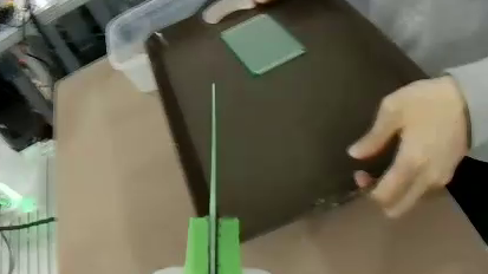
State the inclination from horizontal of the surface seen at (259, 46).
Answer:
3 deg
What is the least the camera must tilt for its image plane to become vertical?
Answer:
46 deg
